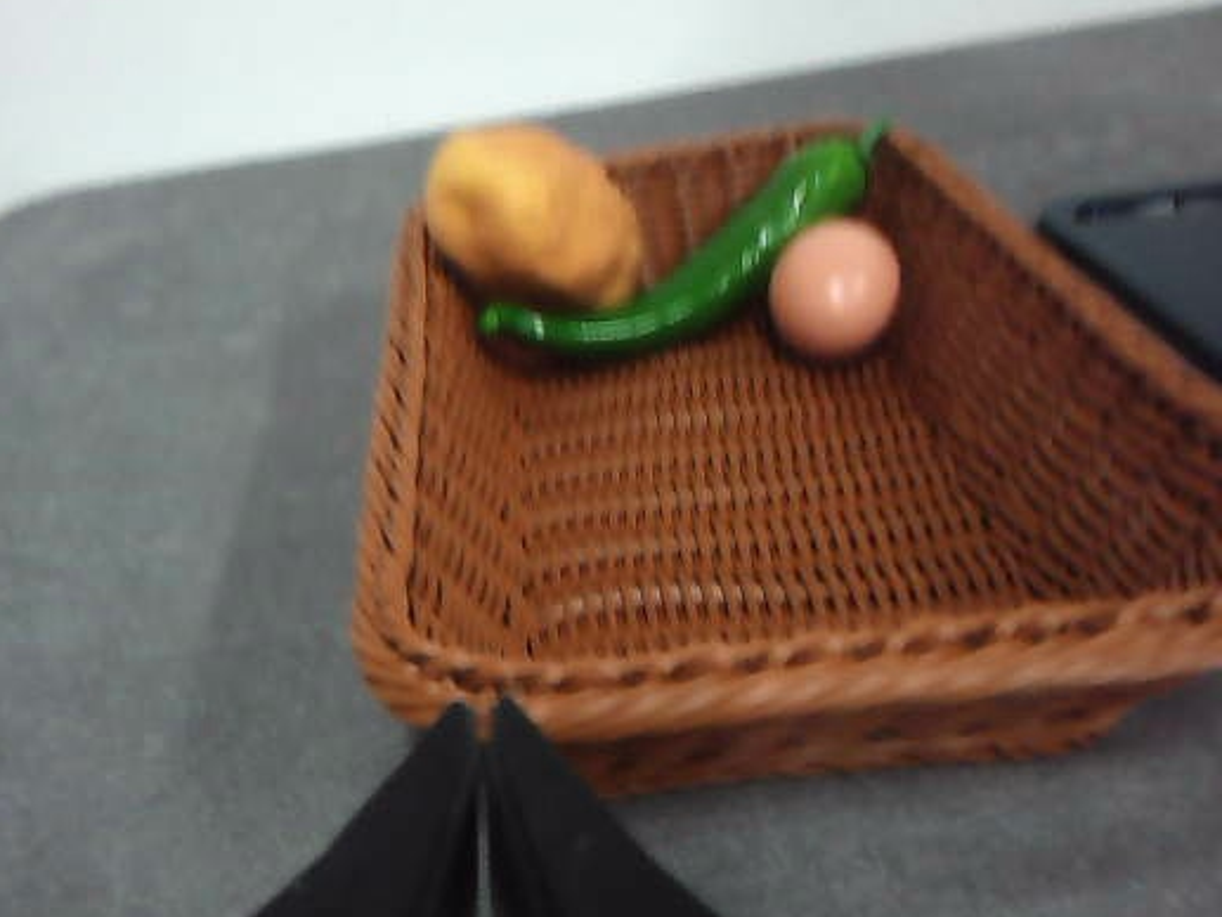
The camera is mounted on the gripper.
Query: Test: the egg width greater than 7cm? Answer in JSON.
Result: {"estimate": false}
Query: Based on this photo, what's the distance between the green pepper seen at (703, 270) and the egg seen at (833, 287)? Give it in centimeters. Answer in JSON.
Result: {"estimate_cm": 5.2}
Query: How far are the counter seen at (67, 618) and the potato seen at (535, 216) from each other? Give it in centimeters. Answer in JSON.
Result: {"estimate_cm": 19.7}
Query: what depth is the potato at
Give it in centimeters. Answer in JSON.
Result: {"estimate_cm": 35.4}
